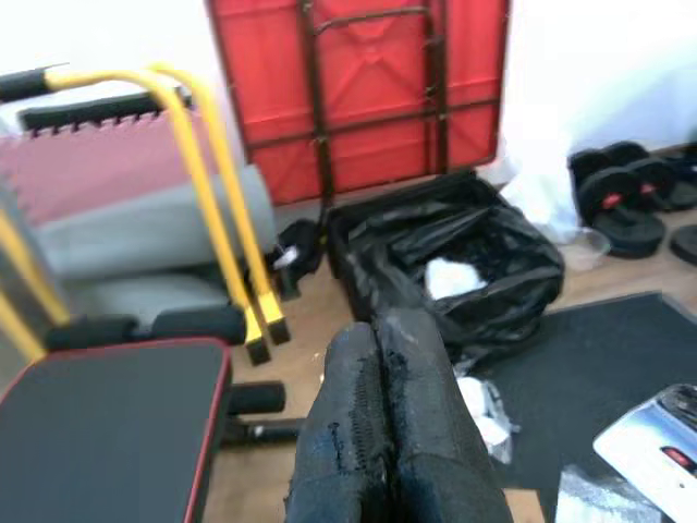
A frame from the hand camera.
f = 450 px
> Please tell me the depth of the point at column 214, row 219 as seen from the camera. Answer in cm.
105.4 centimeters from the camera.
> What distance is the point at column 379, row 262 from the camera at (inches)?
The camera is 38.8 inches from the point at column 379, row 262.
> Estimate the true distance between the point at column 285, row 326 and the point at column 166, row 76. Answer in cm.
Straight line: 65.4 centimeters.
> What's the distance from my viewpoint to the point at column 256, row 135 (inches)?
Estimated at 49.0 inches.
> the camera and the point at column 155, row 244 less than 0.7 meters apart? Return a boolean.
False
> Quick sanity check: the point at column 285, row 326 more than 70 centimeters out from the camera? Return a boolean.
True
